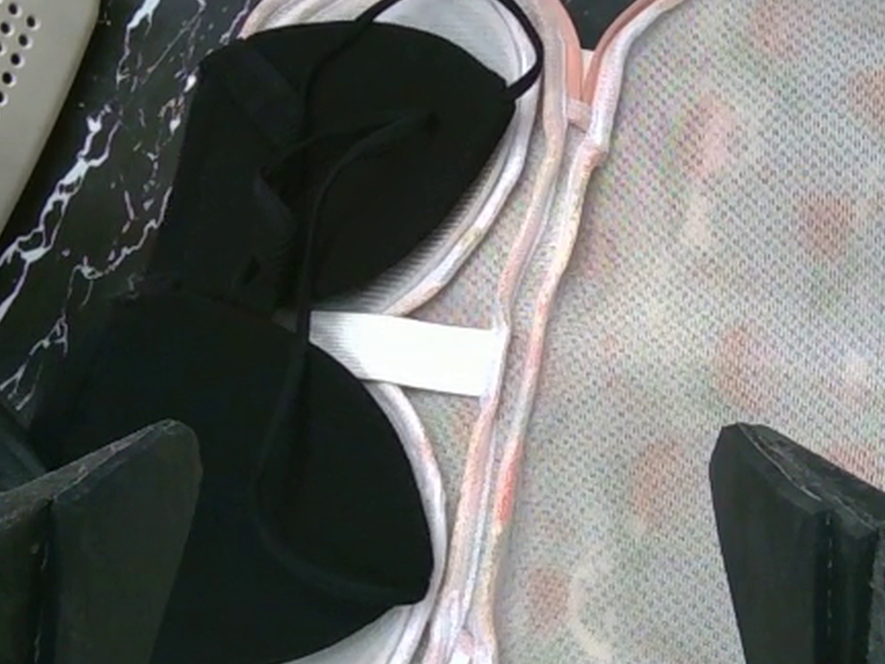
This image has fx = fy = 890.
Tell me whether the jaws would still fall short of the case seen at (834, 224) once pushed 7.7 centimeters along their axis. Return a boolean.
True
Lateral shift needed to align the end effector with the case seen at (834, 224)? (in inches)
Something like 4.5 inches to the right.
